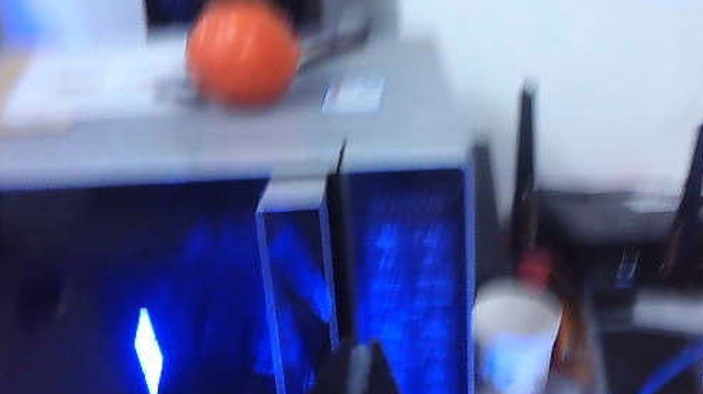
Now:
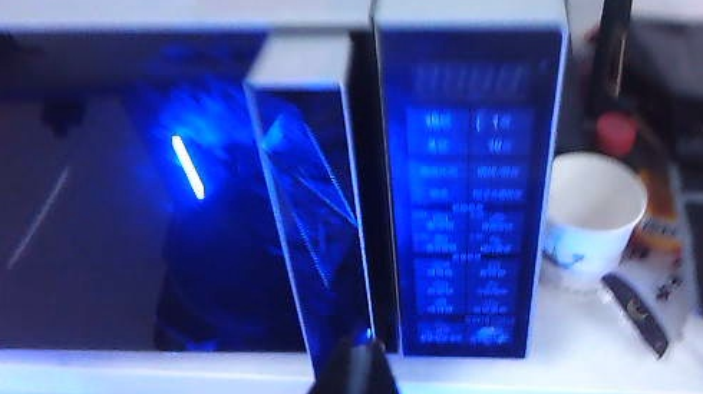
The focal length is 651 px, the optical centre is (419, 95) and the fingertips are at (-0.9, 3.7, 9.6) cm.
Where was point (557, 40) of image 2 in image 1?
[464, 176]
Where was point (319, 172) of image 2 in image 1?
[305, 275]
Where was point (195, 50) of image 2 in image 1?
[215, 194]
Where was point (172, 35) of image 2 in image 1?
[200, 182]
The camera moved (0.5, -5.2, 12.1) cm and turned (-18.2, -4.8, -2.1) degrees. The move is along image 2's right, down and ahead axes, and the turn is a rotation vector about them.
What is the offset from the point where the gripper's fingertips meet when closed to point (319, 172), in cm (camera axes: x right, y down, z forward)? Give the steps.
In image 1: (305, 275)
Lens distortion: small
With the camera's turn undone = (305, 275) rotated by (18.2, 4.8, 2.1) degrees = (361, 60)
Disparity in y = 60 − 172 = -112 px
Pixels from centre = 60 − 95 = -35 px
Depth = (focal length × move down − pixels from centre × move ahead) / disparity = (651 × (-5.2) − (-35) × 12.1) / (-112) = (-3385.2 − (-423.5)) / (-112) = -2961.7 / (-112) = 26.4 cm
Right of the camera = (x − centre x) × depth / focal length = (319 − 419) × 26.4 / 651 = -4.1 cm
Down from the camera = (y − centre y) × depth / focal length = (172 − 95) × 26.4 / 651 = 3.1 cm
Offset = (right, down, depth) − fingertips = (-4.1, 3.1, 26.4) − (-0.9, 3.7, 9.6) = (-3.2, -0.6, 16.8) cm
Is that point where the fingertips would close? no
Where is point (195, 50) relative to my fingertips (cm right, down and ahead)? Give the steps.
In image 1: (215, 194)
Lens distortion: small
With the camera's turn undone = (215, 194) rotated by (18.2, 4.8, 2.1) degrees = (274, -21)
Disparity in x = 274 − 195 = 79 px
Pixels from centre = 274 − 419 = -145 px
Depth = (focal length × move right − pixels from centre × move ahead) / disparity = (651 × 0.5 − (-145) × 12.1) / 79 = (325.5 − (-1754.5)) / 79 = 2080 / 79 = 26.3 cm
Right of the camera = (x − centre x) × depth / focal length = (195 − 419) × 26.3 / 651 = -9.0 cm
Down from the camera = (y − centre y) × depth / focal length = (50 − 95) × 26.3 / 651 = -1.8 cm
Offset = (right, down, depth) − fingertips = (-9.0, -1.8, 26.3) − (-0.9, 3.7, 9.6) = (-8.1, -5.5, 16.7) cm
Is that point where the fingertips would close? no
